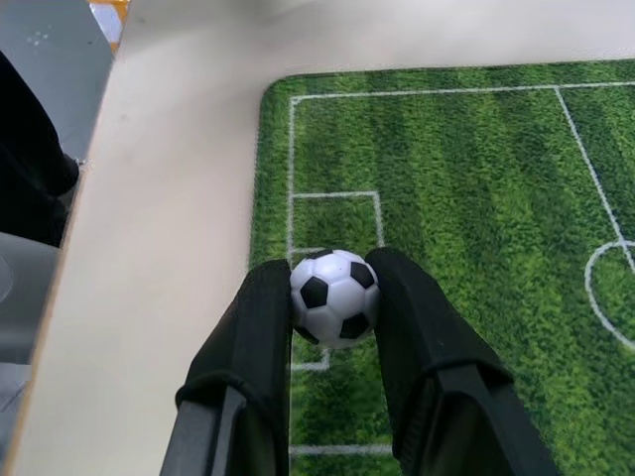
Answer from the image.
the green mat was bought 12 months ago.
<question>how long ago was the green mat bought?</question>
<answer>12 months ago</answer>
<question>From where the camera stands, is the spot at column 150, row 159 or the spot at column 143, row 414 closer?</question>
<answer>The spot at column 143, row 414.</answer>
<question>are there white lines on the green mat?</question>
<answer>yes, the green mat has white lines on it.</answer>
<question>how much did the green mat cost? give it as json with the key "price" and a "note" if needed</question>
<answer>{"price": null, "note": "can't tell the price from the photo"}</answer>
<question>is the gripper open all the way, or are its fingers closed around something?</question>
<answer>its fingers are closed around something.</answer>
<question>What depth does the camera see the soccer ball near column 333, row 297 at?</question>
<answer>3.2 inches.</answer>
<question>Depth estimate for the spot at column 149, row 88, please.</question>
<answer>6.7 inches.</answer>
